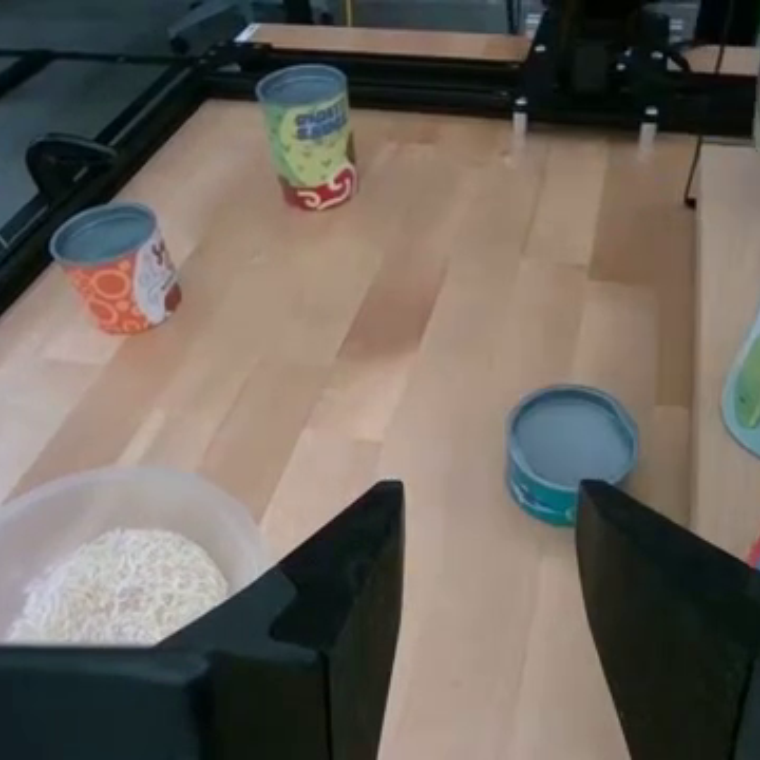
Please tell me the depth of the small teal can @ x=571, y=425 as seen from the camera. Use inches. Around 13.5 in.
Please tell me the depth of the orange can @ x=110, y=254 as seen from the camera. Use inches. Around 16.8 in.
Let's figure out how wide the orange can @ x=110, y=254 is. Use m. Approximately 0.057 m.
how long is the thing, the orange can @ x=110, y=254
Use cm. About 8.1 cm.
